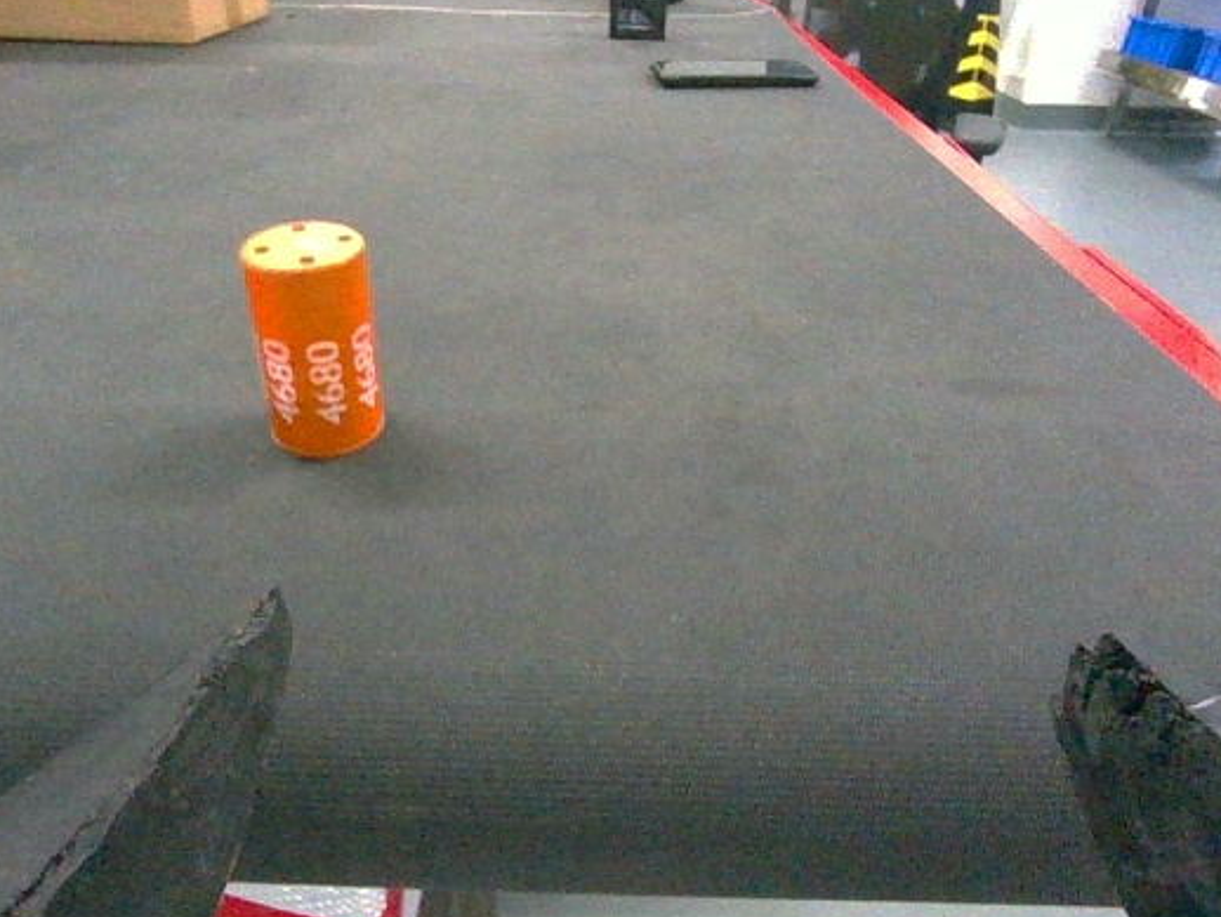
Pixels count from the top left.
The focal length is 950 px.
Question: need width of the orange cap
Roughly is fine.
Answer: About 0.04 m

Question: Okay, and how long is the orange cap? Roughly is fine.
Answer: About 0.09 m

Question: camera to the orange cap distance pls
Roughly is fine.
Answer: About 0.34 m

